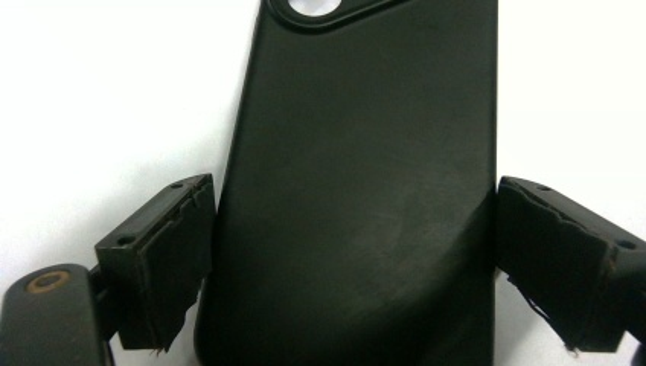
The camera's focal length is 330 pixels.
distance camera to pixel (511, 339) (mm): 106
pixel (335, 134) depth estimate (mm): 102
depth order pixel (491, 119) vs pixel (121, 296) - farther: pixel (491, 119)
pixel (559, 179) / pixel (121, 296) distance (mm): 141
lens-to-pixel (95, 191) distance (mm): 121
straight-line distance pixel (335, 134) to pixel (95, 191) (mm): 92
pixel (559, 179) z distance from camera (mm): 120
